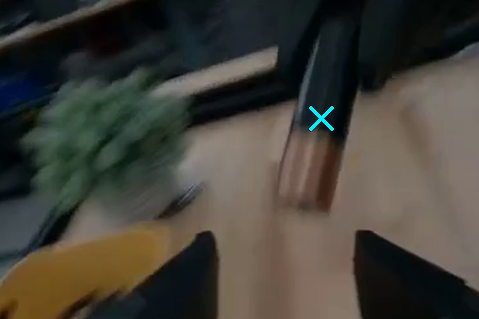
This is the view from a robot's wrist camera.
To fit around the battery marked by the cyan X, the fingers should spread 1.3 cm.
